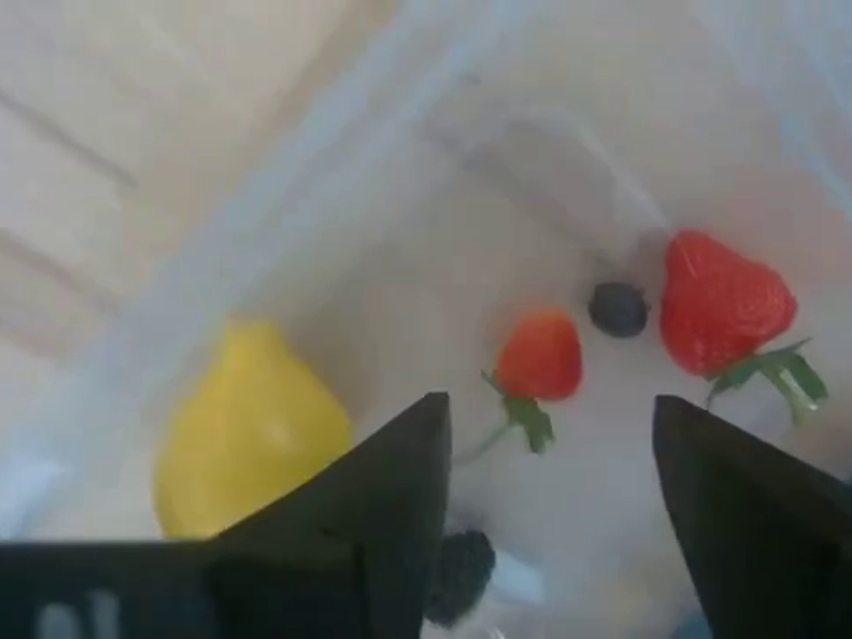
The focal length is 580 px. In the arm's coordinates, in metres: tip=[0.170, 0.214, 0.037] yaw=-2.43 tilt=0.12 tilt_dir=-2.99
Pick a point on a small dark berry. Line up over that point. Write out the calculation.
Small dark berry: at (616, 309)
Where the gripper would land: (531, 315)
Offset right in the picture ≈ 0.023 m
Offset up in the picture ≈ 0.002 m
Picture right, in the arm's axes = (cos(yaw), sin(yaw)) = (cos(-2.43), sin(-2.43)) = (-0.757, -0.653)
Picture up, in the arm's axes = (-sin(yaw), cos(yaw)) = (0.653, -0.757)
Move = offset right * picture right + offset up * picture up = 0.023 * (-0.757, -0.653) + 0.002 * (0.653, -0.757) = (-0.016, -0.017) m
Goal = tip + move = (0.170, 0.214) + (-0.016, -0.017) = (0.154, 0.197) m
Distance to move = sqrt((-0.016)^2 + (-0.017)^2) = 0.023 m
Lined up before the move (within 0.02 m)? 0.023 >= 0.02, so no
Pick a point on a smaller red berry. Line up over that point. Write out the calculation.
Smaller red berry: at (538, 355)
Where the gripper would land: (531, 315)
Offset right in the picture ≈ 0.001 m
Offset up in the picture ≈ -0.009 m
Picture right, in the arm's axes = (cos(yaw), sin(yaw)) = (cos(-2.43), sin(-2.43)) = (-0.757, -0.653)
Picture up, in the arm's axes = (-sin(yaw), cos(yaw)) = (0.653, -0.757)
Move = offset right * picture right + offset up * picture up = 0.001 * (-0.757, -0.653) + (-0.009) * (0.653, -0.757) = (-0.007, 0.006) m
Goal = tip + move = (0.170, 0.214) + (-0.007, 0.006) = (0.163, 0.220) m
Distance to move = sqrt((-0.007)^2 + 0.006^2) = 0.009 m
Lined up before the move (within 0.02 m)? 0.009 < 0.02, so yes
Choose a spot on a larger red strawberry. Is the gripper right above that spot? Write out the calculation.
Larger red strawberry: at (721, 304)
Where the gripper would land: (531, 315)
Offset right in the picture ≈ 0.040 m
Offset up in the picture ≈ 0.011 m
Picture right, in the arm's axes = (cos(yaw), sin(yaw)) = (cos(-2.43), sin(-2.43)) = (-0.757, -0.653)
Picture up, in the arm's axes = (-sin(yaw), cos(yaw)) = (0.653, -0.757)
Move = offset right * picture right + offset up * picture up = 0.040 * (-0.757, -0.653) + 0.011 * (0.653, -0.757) = (-0.023, -0.034) m
Goal = tip + move = (0.170, 0.214) + (-0.023, -0.034) = (0.147, 0.180) m
Distance to move = sqrt((-0.023)^2 + (-0.034)^2) = 0.041 m
Lined up (within 0.02 m)? 0.041 >= 0.02, so no
